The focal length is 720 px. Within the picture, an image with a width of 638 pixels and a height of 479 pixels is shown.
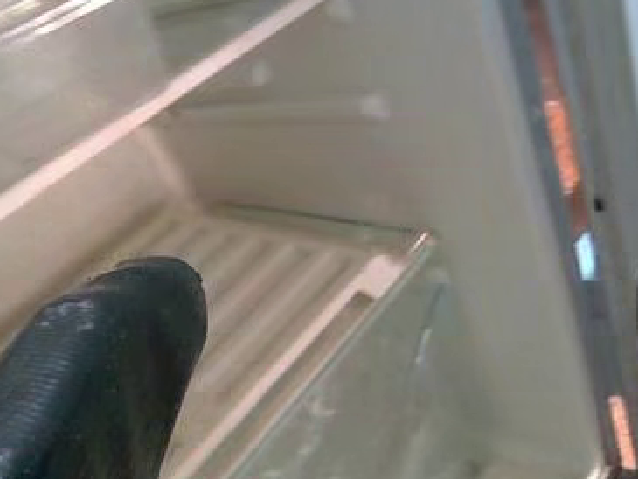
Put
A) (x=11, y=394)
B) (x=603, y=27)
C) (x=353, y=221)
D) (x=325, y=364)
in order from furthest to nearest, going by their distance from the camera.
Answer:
(x=353, y=221), (x=325, y=364), (x=603, y=27), (x=11, y=394)

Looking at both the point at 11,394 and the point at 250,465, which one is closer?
the point at 11,394

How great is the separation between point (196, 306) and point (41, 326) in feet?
0.097

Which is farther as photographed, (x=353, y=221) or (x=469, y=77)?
(x=353, y=221)

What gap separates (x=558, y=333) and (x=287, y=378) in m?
0.186

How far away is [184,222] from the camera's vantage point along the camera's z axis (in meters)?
0.561

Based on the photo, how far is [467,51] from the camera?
0.365 meters

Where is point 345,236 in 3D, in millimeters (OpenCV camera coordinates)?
(18, -2, 474)

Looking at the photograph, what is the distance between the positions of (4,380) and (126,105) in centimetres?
26.3

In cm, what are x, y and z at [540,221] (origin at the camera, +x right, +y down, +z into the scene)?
(12.9, -1.1, 40.6)

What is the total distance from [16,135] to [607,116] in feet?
0.870

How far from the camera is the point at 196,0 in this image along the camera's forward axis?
18.13 inches

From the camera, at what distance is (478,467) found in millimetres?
546

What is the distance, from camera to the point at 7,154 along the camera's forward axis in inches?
11.21

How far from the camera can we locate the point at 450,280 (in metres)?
0.473

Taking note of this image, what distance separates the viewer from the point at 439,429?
504 mm

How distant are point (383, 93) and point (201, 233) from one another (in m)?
0.190

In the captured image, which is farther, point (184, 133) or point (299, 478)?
point (184, 133)

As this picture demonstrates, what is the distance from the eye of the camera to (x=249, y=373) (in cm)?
38.7

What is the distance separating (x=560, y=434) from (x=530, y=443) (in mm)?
31

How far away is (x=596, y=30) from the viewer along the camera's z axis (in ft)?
1.046

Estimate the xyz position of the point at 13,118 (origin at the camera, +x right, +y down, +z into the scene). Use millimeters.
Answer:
(-116, -46, 283)

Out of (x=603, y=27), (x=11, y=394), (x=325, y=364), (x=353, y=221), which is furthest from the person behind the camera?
(x=353, y=221)
